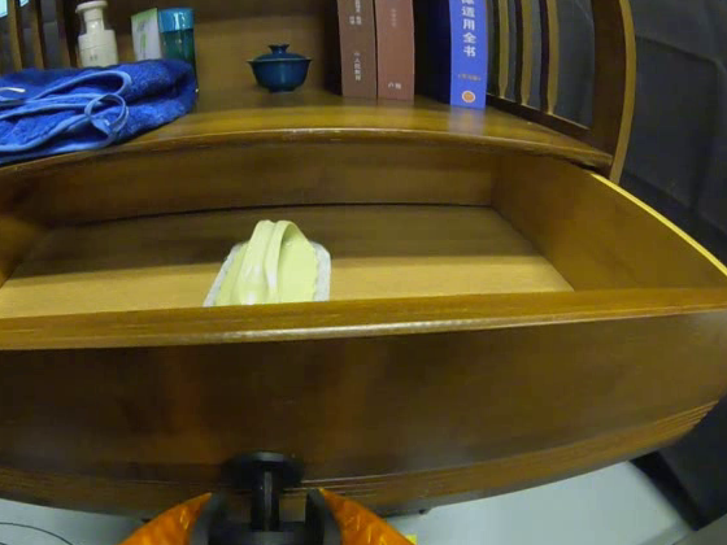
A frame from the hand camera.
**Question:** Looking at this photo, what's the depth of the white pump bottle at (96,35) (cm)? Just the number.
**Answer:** 33.6

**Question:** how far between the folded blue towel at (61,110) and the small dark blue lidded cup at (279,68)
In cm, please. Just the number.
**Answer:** 26.9

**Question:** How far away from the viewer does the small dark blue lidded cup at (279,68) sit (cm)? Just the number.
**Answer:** 41.4

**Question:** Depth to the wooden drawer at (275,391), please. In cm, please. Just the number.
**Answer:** 10.8

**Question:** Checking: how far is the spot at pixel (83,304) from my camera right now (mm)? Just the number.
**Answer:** 256

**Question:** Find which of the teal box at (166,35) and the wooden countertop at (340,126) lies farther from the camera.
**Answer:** teal box

